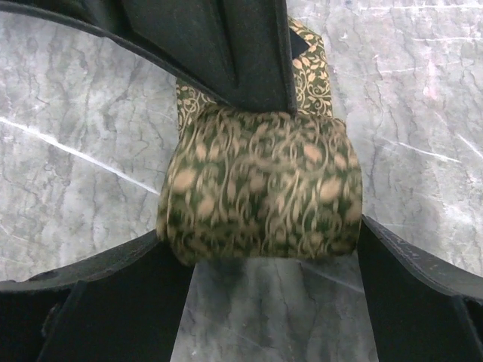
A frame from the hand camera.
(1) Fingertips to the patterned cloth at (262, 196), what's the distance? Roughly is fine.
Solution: 5 cm
